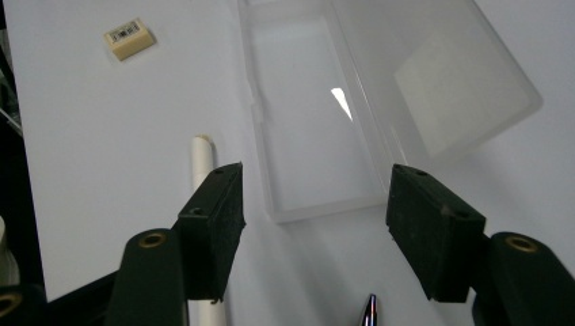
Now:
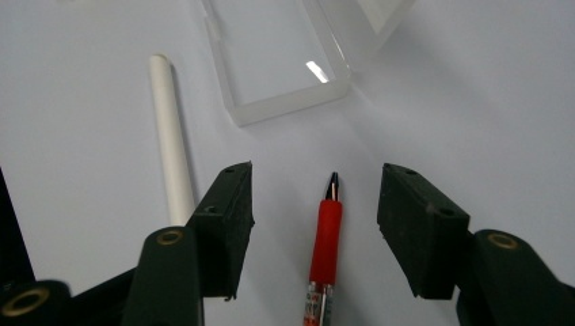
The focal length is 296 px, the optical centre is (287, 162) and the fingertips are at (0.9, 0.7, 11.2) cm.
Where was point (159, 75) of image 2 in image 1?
[200, 159]
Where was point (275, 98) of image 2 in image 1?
[317, 205]
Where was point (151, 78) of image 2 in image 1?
[192, 161]
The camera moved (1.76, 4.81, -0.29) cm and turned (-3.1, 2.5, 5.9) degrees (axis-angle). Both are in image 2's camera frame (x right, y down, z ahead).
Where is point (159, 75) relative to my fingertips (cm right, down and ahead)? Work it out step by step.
Match in image 1: (200, 159)
Lens distortion: small
Corrected for the turn = (200, 159) rotated by (3.1, -2.5, -5.9) degrees = (185, 153)
Shift in y = 153 - 75 = 78 px
Pixels from centre = 153 - 162 = -9 px
Depth = (focal length × move down - pixels from centre × move ahead) / shift = (296 × 4.81 - (-9) × (-0.29)) / 78 = (1423.76 - 2.61) / 78 = 1421.15 / 78 = 18.2 cm
Right of the camera = (x - centre x) × depth / focal length = (159 - 287) × 18.2 / 296 = -7.9 cm
Down from the camera = (y - centre y) × depth / focal length = (75 - 162) × 18.2 / 296 = -5.3 cm
From the fingertips = (right, down, depth) - fingertips = (-7.9, -5.3, 18.2) - (0.9, 0.7, 11.2) = (-8.8, -6.0, 7.0) cm
Would closing now pinch that exact spot? no
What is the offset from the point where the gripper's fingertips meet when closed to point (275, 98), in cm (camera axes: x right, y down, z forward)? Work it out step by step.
Match in image 1: (317, 205)
Lens distortion: small
Corrected for the turn = (317, 205) rotated by (3.1, -2.5, -5.9) degrees = (307, 186)
Shift in y = 186 - 98 = 88 px
Pixels from centre = 186 - 162 = 24 px
Depth = (focal length × move down - pixels from centre × move ahead) / shift = (296 × 4.81 - 24 × (-0.29)) / 88 = (1423.76 - (-6.96)) / 88 = 1430.72 / 88 = 16.3 cm
Right of the camera = (x - centre x) × depth / focal length = (275 - 287) × 16.3 / 296 = -0.7 cm
Down from the camera = (y - centre y) × depth / focal length = (98 - 162) × 16.3 / 296 = -3.5 cm
From the fingertips = (right, down, depth) - fingertips = (-0.7, -3.5, 16.3) - (0.9, 0.7, 11.2) = (-1.6, -4.2, 5.1) cm
Would closing now pinch that exact spot? no
